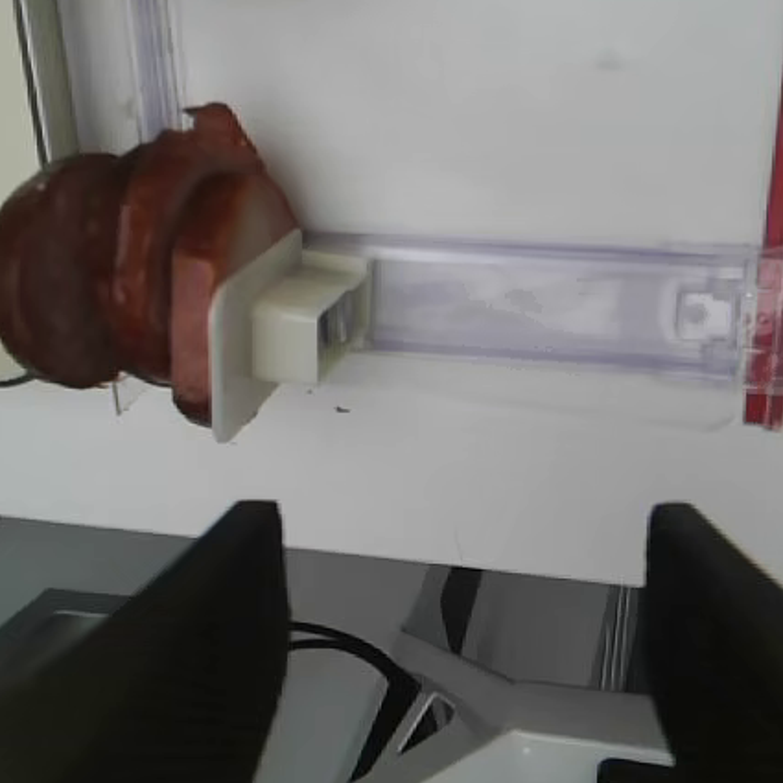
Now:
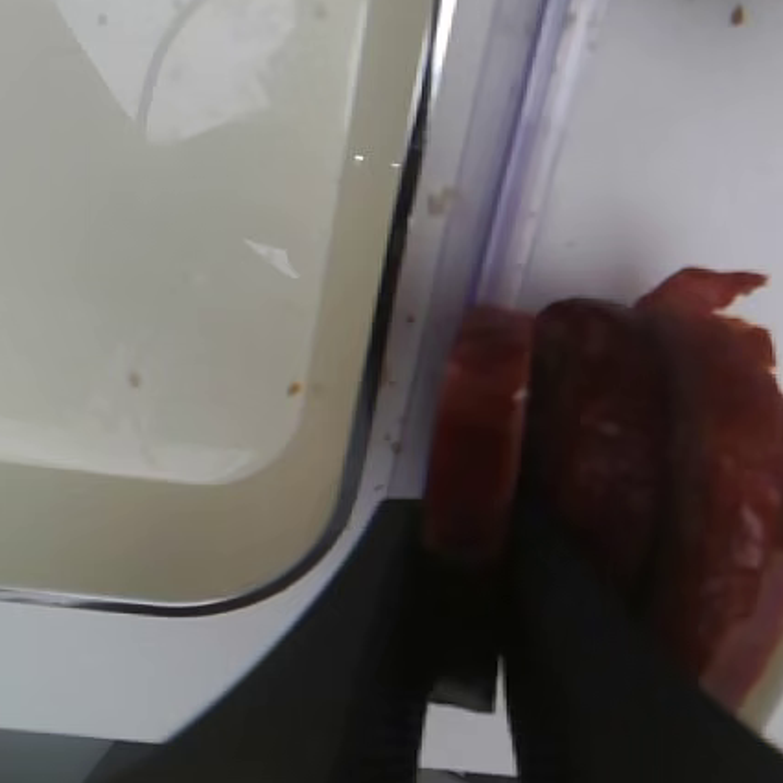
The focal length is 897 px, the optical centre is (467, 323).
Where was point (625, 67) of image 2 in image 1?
out of view
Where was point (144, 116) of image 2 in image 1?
out of view
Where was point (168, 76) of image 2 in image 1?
out of view
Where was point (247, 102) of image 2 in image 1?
out of view
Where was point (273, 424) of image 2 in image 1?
hidden
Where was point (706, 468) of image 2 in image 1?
[130, 202]
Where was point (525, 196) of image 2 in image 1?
[173, 96]
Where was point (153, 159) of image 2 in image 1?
out of view
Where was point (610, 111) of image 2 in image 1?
[204, 29]
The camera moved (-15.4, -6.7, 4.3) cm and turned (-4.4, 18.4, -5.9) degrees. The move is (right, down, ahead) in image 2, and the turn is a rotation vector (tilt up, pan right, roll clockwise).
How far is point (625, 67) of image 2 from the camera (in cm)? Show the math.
In image 1: out of view, so can't triangulate
Depth ≈ 15.1 cm
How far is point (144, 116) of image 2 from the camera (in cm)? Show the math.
In image 1: out of view, so can't triangulate
Depth ≈ 14.5 cm
